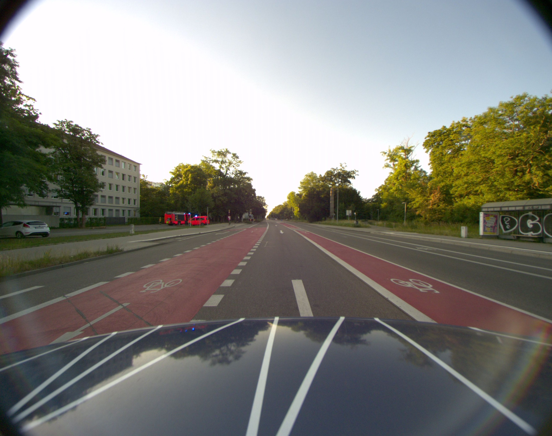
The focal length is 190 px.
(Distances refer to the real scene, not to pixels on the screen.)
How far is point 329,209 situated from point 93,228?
203 ft

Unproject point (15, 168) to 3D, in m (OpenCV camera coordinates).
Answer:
(-19.66, -3.86, 14.55)

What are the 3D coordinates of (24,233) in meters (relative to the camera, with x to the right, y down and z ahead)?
(-19.60, 1.01, 15.05)

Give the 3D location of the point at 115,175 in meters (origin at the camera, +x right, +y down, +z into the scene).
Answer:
(-41.33, -11.38, 49.68)

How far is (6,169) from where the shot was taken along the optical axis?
13687 millimetres

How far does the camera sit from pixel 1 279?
5413mm

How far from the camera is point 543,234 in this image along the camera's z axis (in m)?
13.2

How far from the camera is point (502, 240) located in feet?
50.8

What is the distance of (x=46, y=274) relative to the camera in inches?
248

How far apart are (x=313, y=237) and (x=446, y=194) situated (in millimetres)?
28594

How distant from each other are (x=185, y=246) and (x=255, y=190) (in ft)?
148

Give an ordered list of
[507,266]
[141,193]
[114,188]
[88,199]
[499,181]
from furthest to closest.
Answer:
[141,193] > [114,188] > [88,199] > [499,181] > [507,266]

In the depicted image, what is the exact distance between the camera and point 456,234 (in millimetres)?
18131

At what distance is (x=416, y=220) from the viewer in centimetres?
3143

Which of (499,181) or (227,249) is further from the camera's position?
(499,181)

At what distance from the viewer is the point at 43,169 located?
16.5 metres

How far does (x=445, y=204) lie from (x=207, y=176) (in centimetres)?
5733

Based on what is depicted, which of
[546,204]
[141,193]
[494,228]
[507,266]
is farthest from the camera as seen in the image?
[141,193]

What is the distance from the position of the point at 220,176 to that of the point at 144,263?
51.3 m

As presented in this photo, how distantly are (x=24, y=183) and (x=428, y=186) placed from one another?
46.6m

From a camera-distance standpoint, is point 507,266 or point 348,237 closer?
point 507,266

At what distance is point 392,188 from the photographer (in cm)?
5232

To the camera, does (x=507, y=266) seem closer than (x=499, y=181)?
Yes
